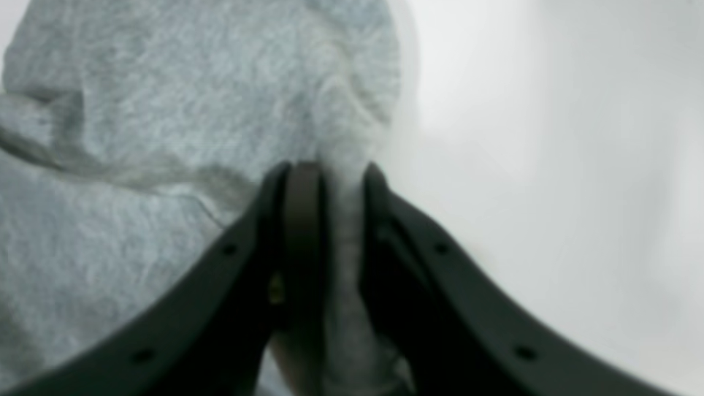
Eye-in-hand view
How much is the distance from the surface at (513, 120) to the surface at (437, 170) in centimetres?
2.4
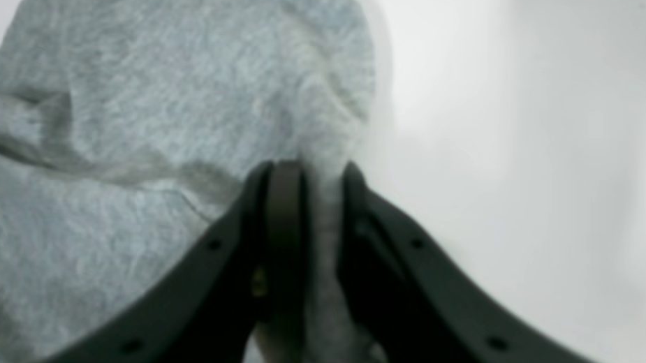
How much is the distance from the surface at (408, 70) to the surface at (467, 32) in centimetres?
2.0
